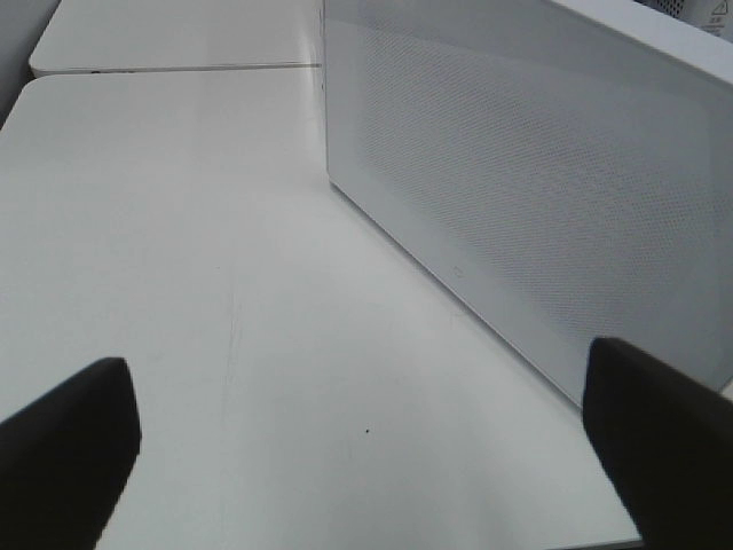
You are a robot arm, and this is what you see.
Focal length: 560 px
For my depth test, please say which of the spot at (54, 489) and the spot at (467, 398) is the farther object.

The spot at (467, 398).

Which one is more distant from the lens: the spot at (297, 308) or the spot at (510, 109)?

The spot at (297, 308).

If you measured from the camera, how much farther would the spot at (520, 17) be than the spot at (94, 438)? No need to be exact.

18 cm.

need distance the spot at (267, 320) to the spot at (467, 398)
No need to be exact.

16 cm.

